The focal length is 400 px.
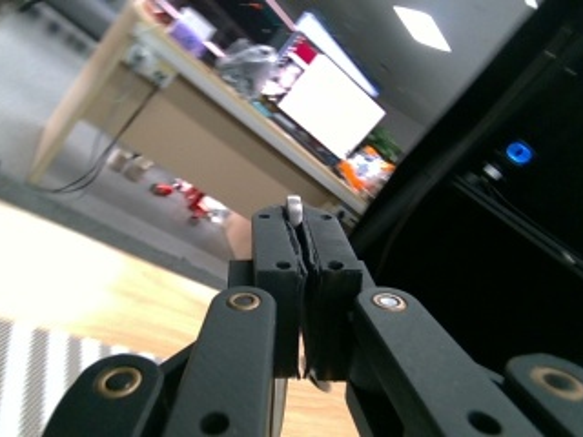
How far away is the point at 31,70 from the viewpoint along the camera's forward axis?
7.206 feet

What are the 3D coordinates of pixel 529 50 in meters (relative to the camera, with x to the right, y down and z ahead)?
(0.749, -0.535, 1.316)

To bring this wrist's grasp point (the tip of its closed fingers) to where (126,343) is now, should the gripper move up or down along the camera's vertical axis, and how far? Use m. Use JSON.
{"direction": "down", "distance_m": 0.086}

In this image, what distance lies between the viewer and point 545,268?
4.002 feet

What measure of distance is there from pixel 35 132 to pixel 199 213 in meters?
0.943

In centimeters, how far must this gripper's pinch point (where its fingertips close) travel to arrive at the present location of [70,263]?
26.4

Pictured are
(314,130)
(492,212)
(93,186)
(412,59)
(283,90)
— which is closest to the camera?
(492,212)

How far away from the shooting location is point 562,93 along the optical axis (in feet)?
4.250

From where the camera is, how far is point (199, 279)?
1.799 meters

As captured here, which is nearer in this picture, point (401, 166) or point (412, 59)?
point (401, 166)

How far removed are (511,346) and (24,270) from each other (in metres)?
1.330

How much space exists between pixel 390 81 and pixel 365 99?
3387mm

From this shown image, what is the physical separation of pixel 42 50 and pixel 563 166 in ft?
9.882

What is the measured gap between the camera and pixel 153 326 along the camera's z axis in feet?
1.058

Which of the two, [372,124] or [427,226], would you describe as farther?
[372,124]

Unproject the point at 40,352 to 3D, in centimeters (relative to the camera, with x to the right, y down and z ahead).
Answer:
(-15.4, 8.3, 23.0)

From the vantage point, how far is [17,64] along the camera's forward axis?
2112mm

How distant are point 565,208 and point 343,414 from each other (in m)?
1.143

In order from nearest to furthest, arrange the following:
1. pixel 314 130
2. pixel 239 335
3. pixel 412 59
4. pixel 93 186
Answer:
1. pixel 239 335
2. pixel 93 186
3. pixel 314 130
4. pixel 412 59

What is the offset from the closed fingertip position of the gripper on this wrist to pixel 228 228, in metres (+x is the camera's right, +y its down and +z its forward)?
(-0.398, 0.056, 2.347)

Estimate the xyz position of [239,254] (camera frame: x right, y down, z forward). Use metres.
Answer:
(-0.303, 0.205, 2.262)

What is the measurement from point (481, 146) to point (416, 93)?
383.3 centimetres

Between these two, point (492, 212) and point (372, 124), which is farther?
point (372, 124)

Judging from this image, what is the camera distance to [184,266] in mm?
1792

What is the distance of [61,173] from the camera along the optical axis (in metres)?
1.611

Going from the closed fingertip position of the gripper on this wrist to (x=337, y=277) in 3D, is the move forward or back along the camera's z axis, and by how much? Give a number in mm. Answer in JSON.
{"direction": "back", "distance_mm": 34}

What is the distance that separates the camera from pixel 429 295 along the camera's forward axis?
1453 mm
